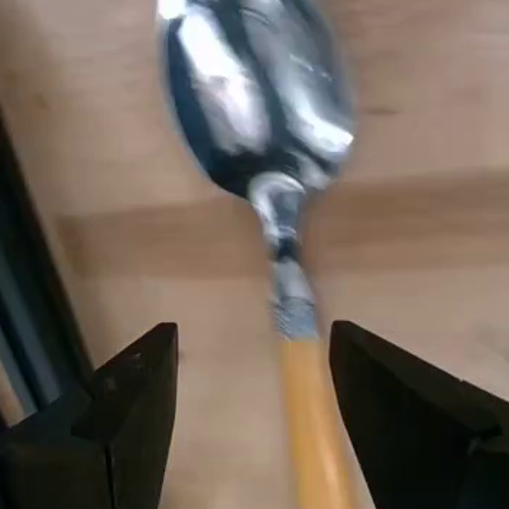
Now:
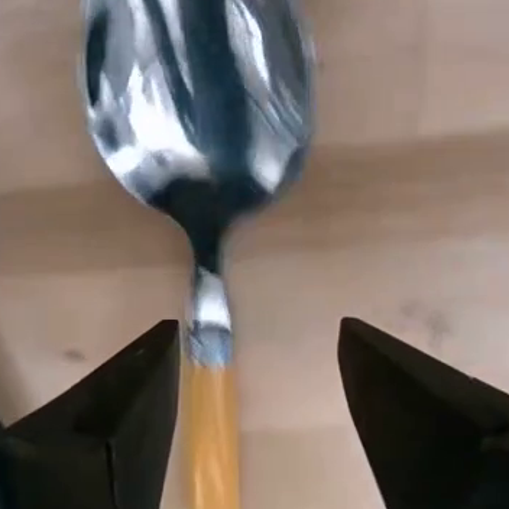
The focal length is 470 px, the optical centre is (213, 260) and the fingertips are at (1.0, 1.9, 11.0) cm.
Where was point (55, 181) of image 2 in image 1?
[176, 200]
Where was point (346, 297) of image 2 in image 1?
[421, 317]
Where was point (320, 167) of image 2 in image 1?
[396, 195]
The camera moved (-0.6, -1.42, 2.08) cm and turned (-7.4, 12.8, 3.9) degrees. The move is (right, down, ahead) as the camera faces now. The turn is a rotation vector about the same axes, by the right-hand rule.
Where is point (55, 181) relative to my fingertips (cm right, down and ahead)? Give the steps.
Same point in image 1: (176, 200)
Lens distortion: small
With the camera's turn undone = (176, 200) rotated by (7.4, -12.8, -3.9) degrees = (58, 139)
Shift in y = 139 - 181 = -42 px
Pixels from centre = 139 - 260 = -121 px
Depth = (focal length × move down - pixels from centre × move ahead) / shift = (470 × (-1.42) - (-121) × 2.08) / (-42) = (-667.4 - (-251.68)) / (-42) = -415.72 / (-42) = 9.9 cm
Right of the camera = (x - centre x) × depth / focal length = (55 - 213) × 9.9 / 470 = -3.3 cm
Down from the camera = (y - centre y) × depth / focal length = (181 - 260) × 9.9 / 470 = -1.7 cm
From the fingertips = (right, down, depth) - fingertips = (-3.3, -1.7, 9.9) - (1.0, 1.9, 11.0) = (-4.3, -3.6, -1.1) cm
Between the fingers? no
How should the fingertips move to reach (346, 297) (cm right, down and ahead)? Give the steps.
Same point in image 1: (421, 317)
Lens distortion: small
With the camera's turn undone = (421, 317) rotated by (7.4, -12.8, -3.9) degrees = (305, 244)
Shift in y = 244 - 297 = -53 px
Pixels from centre = 244 - 260 = -16 px
Depth = (focal length × move down - pixels from centre × move ahead) / shift = (470 × (-1.42) - (-16) × 2.08) / (-53) = (-667.4 - (-33.28)) / (-53) = -634.12 / (-53) = 12.0 cm
Right of the camera = (x - centre x) × depth / focal length = (346 - 213) × 12.0 / 470 = 3.4 cm
Down from the camera = (y - centre y) × depth / focal length = (297 - 260) × 12.0 / 470 = 0.9 cm
From the fingertips = (right, down, depth) - fingertips = (3.4, 0.9, 12.0) - (1.0, 1.9, 11.0) = (2.4, -1.0, 1.0) cm
Between the fingers? maybe
